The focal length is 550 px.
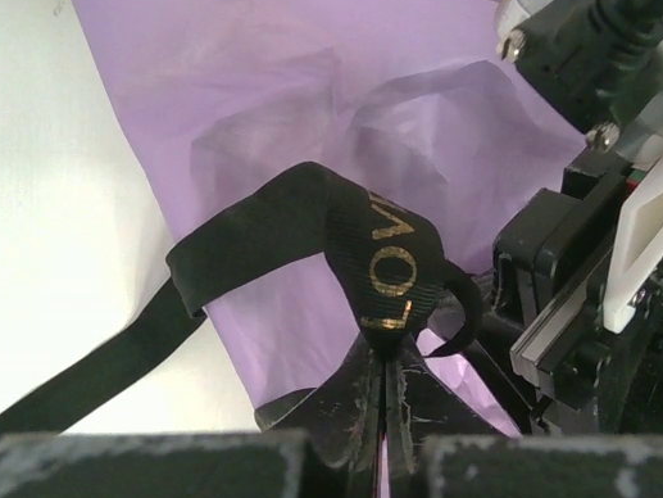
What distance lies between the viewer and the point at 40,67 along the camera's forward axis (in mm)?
292

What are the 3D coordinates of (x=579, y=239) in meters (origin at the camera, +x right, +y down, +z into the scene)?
(0.054, -0.002, 0.115)

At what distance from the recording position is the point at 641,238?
11.0 centimetres

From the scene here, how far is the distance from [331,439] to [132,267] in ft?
0.781

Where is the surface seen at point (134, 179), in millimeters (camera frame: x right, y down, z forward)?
(-98, -35, 291)

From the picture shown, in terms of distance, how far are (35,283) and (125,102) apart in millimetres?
106

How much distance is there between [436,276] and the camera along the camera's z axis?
0.349 ft

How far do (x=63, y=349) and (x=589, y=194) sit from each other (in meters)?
0.260

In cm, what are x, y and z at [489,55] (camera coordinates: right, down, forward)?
(6.8, -8.3, 23.3)

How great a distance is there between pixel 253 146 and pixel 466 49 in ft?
0.324

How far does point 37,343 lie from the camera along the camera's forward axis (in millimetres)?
286

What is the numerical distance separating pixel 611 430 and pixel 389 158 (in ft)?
0.474

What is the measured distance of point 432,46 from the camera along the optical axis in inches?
9.04

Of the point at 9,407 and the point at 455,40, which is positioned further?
the point at 9,407

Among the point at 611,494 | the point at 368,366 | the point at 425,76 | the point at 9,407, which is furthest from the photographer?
the point at 9,407

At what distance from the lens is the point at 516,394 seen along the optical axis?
184 mm

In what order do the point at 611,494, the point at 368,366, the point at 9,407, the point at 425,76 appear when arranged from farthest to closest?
the point at 9,407, the point at 425,76, the point at 368,366, the point at 611,494

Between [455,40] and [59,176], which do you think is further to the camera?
[59,176]

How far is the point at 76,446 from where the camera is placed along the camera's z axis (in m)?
0.035

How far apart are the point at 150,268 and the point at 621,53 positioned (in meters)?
0.248

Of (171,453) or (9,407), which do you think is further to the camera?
(9,407)

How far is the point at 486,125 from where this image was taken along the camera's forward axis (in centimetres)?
23.8

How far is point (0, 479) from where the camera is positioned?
0.112ft
